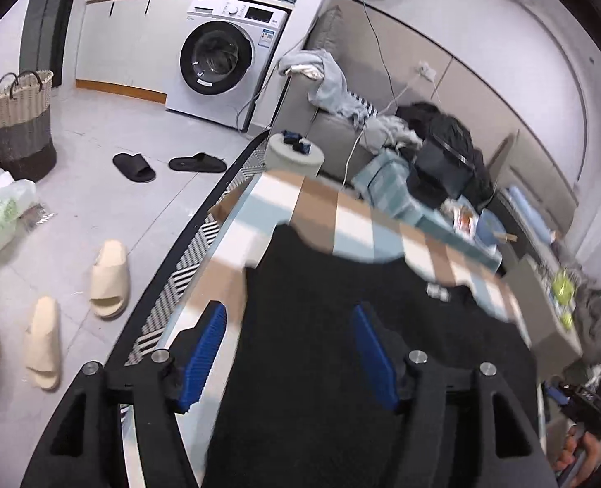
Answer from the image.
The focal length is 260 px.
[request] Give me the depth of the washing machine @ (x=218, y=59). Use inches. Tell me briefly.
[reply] From where the picture was taken, the washing machine @ (x=218, y=59) is about 51.4 in away.
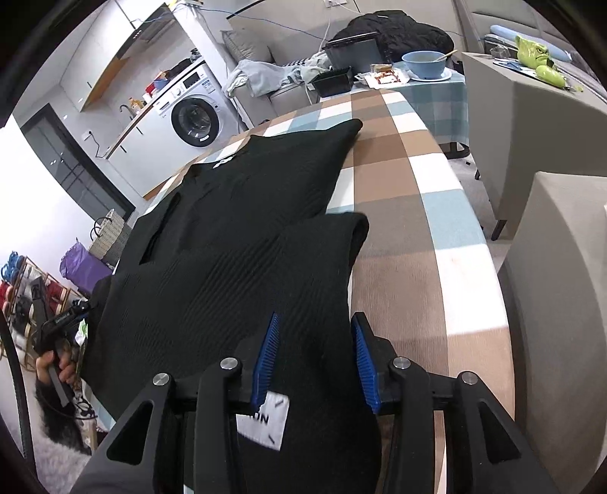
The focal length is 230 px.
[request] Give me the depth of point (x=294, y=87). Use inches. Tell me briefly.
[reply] From where the picture was taken, point (x=294, y=87) is about 48.9 in away.
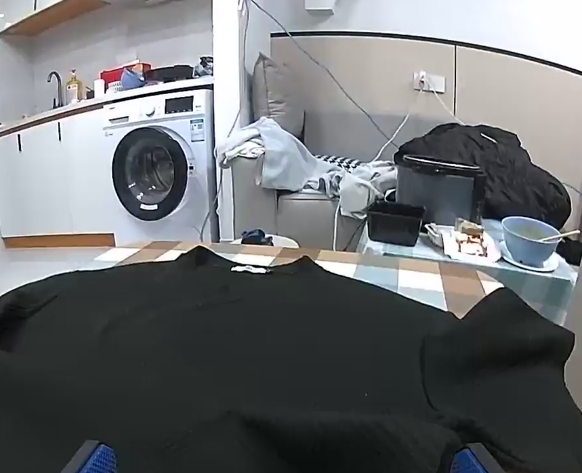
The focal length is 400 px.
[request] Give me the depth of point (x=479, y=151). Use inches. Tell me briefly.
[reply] From where the picture was taken, point (x=479, y=151) is about 74.9 in away.
